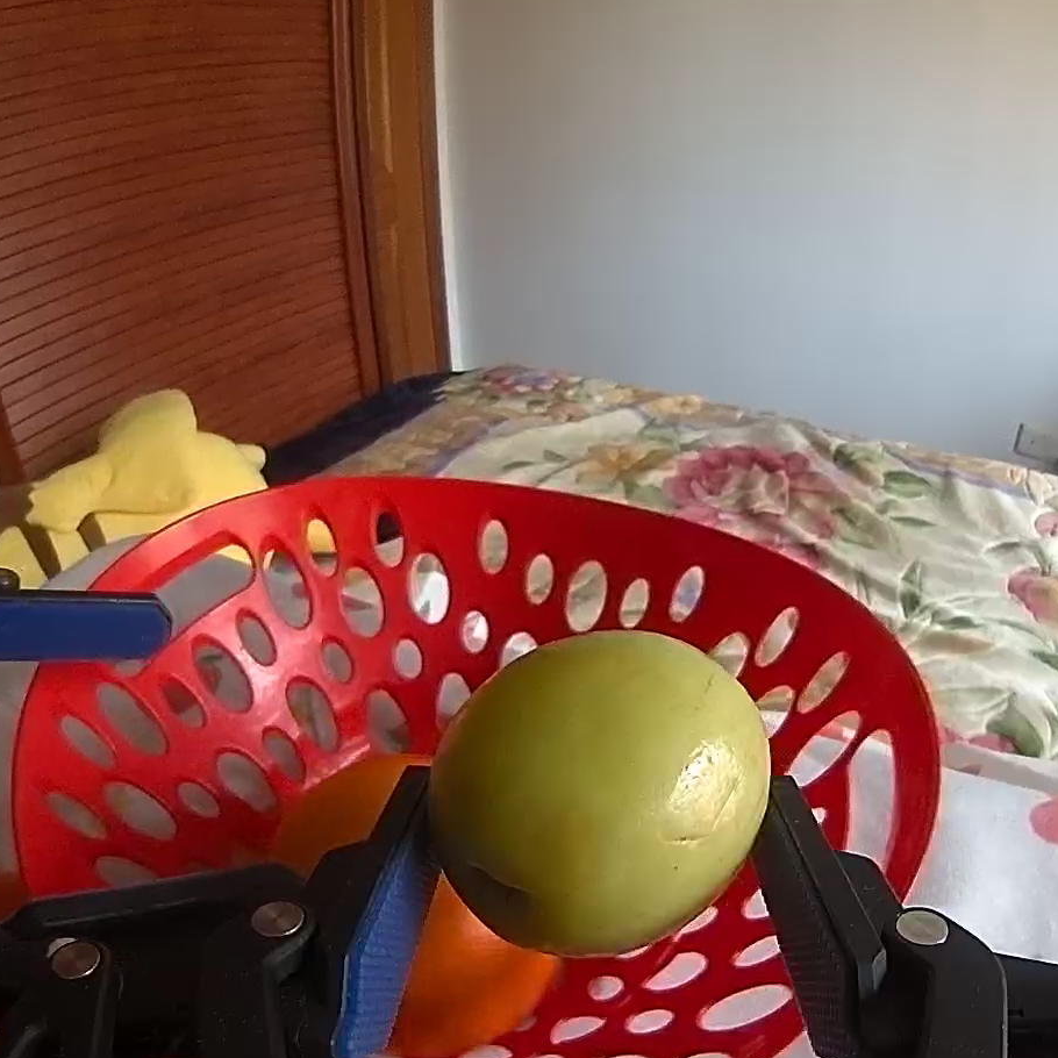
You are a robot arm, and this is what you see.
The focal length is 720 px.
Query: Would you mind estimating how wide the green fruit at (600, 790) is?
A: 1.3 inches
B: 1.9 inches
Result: B
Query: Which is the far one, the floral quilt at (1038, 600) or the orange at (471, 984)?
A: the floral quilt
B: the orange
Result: A
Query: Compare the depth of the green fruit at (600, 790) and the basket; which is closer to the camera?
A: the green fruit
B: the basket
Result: A
